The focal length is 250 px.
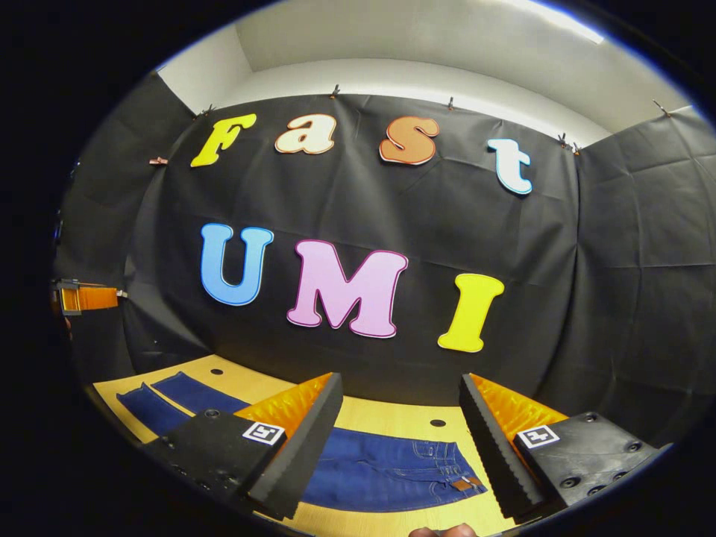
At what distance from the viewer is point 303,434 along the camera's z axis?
6.7cm

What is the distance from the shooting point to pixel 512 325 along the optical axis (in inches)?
24.85

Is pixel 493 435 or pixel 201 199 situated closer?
pixel 493 435

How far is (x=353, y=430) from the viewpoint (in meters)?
0.57

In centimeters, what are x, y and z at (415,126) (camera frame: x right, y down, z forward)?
(18.9, -60.4, 72.3)

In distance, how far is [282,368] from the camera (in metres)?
0.79

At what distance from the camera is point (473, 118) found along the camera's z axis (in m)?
0.69

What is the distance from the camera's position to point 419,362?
2.288ft

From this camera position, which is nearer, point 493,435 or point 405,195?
point 493,435

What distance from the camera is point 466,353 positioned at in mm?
667

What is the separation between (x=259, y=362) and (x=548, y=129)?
1.71 meters

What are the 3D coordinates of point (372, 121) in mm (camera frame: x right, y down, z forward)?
(29, -642, 754)

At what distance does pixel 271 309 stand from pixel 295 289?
0.12 meters

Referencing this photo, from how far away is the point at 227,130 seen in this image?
2.569 ft

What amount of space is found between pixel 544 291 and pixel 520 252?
0.18 m

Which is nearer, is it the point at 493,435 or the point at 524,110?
the point at 493,435

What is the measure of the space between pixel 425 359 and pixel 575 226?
78.3 cm

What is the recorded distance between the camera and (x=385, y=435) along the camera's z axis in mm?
545

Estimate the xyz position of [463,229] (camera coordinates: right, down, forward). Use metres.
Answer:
(0.316, -0.138, 0.662)

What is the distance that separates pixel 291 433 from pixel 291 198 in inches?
32.02

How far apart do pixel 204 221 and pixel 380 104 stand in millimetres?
851
